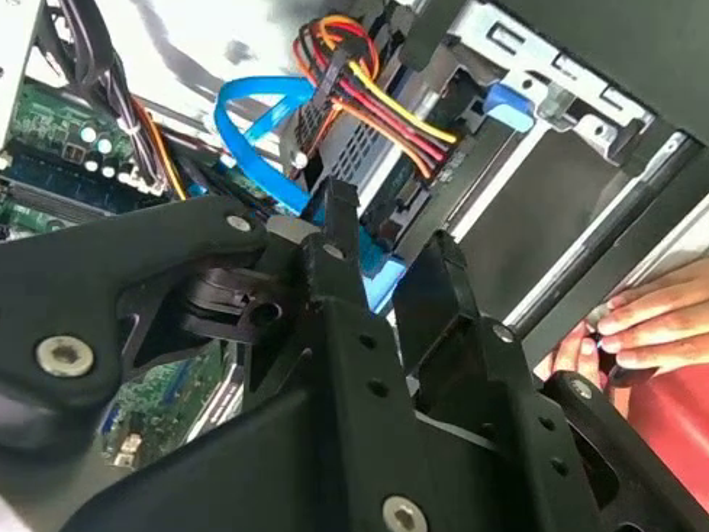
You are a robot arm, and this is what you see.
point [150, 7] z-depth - 0.299 m
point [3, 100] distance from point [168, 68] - 0.175 m
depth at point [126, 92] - 0.247 m
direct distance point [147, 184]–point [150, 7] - 0.093 m
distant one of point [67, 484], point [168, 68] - point [168, 68]
